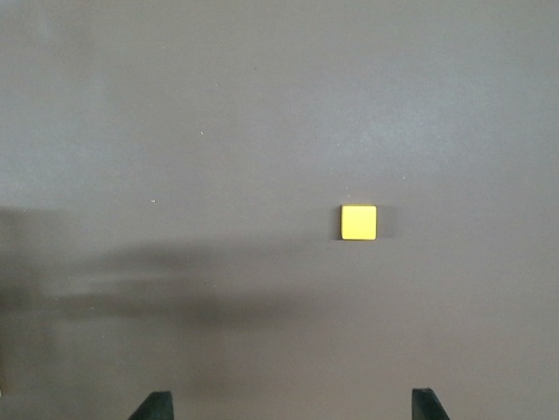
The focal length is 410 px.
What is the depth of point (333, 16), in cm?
60.8
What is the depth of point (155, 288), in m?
0.69
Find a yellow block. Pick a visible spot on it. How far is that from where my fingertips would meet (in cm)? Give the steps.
Where the fingertips would meet: at (293, 396), depth: about 16.4 cm
Yellow block: at (357, 223), depth: about 62.4 cm
Ahead = object depth - fingertip depth = 62.4 - 16.4 = 46.0 cm
Right of the fingertips: about 6.9 cm
Down from the fingertips: about -9.8 cm
Straight-line distance = sqrt(ahead^2 + right^2 + down^2) = sqrt(46.0^2 + 6.9^2 + (-9.8)^2) = 47.5 cm
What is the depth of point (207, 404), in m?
0.72
